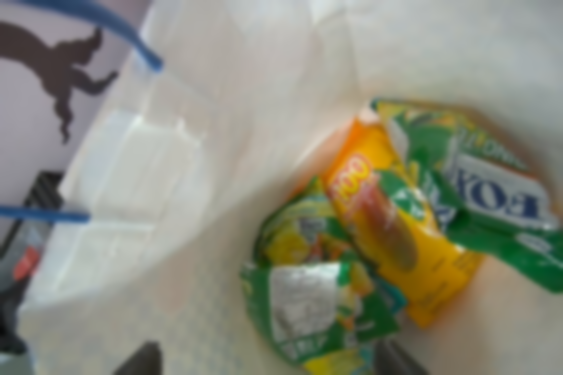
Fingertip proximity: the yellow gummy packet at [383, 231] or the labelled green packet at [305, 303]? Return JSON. {"estimate": "labelled green packet"}
